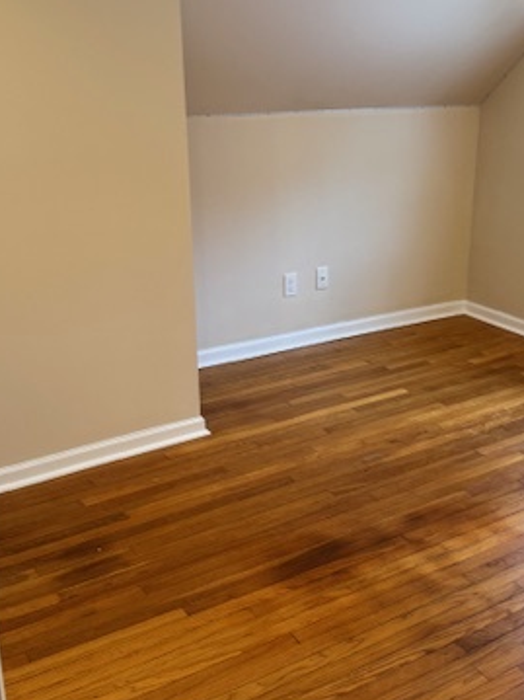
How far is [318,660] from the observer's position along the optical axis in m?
2.24

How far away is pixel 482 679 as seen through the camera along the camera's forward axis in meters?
2.14

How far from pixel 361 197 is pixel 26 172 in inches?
83.9

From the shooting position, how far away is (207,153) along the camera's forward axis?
4056mm

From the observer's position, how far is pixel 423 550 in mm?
2701

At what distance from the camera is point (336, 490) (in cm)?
309

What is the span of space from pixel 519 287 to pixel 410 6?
68.0 inches

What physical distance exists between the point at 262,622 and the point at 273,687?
260mm

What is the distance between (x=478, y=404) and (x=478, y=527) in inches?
41.9

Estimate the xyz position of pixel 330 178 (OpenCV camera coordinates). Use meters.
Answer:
(0.37, -0.92, 4.42)

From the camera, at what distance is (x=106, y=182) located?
307 centimetres

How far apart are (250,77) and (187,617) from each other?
8.28ft

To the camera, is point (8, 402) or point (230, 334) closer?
point (8, 402)

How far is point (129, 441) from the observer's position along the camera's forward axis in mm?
3415

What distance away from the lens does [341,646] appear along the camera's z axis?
7.49ft

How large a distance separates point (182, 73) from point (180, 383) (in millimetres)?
1232

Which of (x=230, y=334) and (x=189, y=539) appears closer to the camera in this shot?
(x=189, y=539)

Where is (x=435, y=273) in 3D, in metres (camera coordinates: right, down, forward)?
(1.05, -0.46, 4.93)

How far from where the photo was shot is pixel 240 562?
2.68 m

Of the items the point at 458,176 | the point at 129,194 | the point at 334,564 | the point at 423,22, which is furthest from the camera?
the point at 458,176

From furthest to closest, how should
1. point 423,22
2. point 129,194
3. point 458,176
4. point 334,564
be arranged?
point 458,176 → point 423,22 → point 129,194 → point 334,564

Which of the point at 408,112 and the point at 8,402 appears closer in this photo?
the point at 8,402

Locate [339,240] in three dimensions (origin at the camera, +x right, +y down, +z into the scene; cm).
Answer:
(44, -61, 455)
